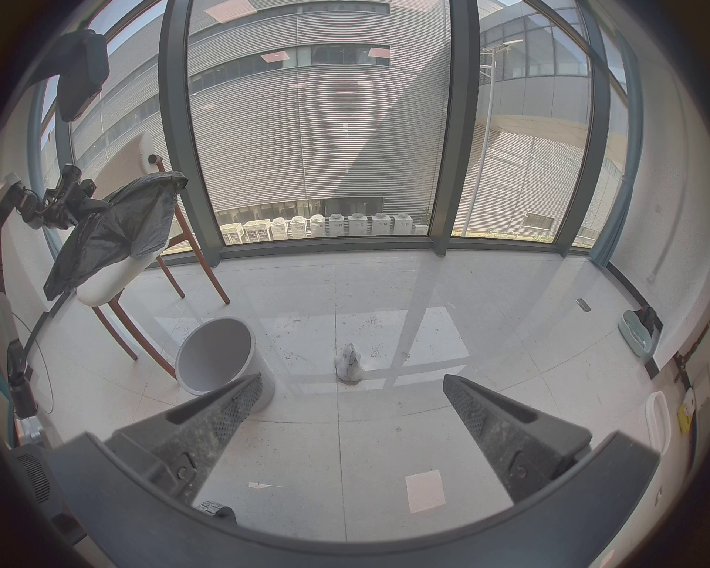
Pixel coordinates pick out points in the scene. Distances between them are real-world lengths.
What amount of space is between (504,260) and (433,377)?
1.055 m

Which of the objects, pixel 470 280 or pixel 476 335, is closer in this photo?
pixel 476 335

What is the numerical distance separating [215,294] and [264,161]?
760 mm

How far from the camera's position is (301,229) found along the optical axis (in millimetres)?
1154

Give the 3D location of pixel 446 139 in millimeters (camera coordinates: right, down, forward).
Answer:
(495, -797, 832)

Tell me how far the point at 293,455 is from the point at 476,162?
5.213 feet

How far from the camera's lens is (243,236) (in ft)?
3.724

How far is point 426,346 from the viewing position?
2.206 ft

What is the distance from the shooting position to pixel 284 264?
3.511ft

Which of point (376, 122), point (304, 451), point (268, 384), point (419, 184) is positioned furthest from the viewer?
point (419, 184)

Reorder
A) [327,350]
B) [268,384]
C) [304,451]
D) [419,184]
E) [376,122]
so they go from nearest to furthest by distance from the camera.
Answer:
[304,451]
[268,384]
[327,350]
[376,122]
[419,184]

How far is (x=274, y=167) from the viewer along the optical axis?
0.896 meters

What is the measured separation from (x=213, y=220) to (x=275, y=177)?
48.3cm

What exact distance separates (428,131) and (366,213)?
597 mm

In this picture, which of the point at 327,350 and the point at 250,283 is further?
the point at 250,283

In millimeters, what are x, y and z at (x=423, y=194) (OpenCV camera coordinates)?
(413, -554, 1068)

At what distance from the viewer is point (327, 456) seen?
407mm

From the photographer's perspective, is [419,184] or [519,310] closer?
[519,310]

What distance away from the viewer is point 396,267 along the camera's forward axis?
1043 millimetres

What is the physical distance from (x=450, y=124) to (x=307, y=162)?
78.9 centimetres

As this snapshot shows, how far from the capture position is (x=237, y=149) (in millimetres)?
793

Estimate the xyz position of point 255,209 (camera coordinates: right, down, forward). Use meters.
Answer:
(-0.608, -0.456, 1.034)

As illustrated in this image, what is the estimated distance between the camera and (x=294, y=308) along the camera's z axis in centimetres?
82.2
